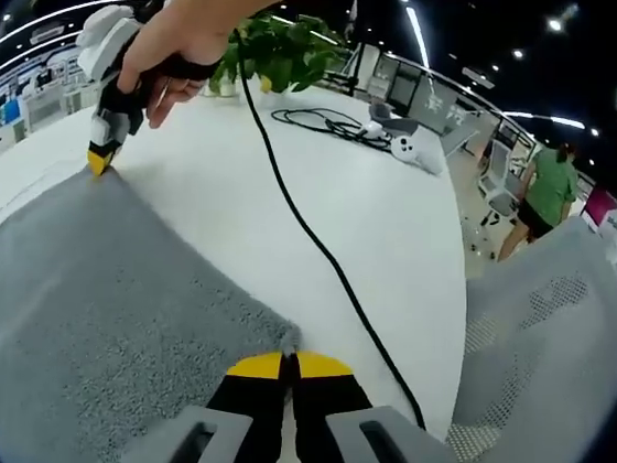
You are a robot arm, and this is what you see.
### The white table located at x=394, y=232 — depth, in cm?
Looks like 25.3 centimeters.

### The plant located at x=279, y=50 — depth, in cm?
Looks like 43.9 centimeters.

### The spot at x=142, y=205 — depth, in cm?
Looks like 17.7 centimeters.

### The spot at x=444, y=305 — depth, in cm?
Looks like 18.6 centimeters.

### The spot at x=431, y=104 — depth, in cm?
Looks like 488.4 centimeters.

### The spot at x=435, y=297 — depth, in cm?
Looks like 19.1 centimeters.

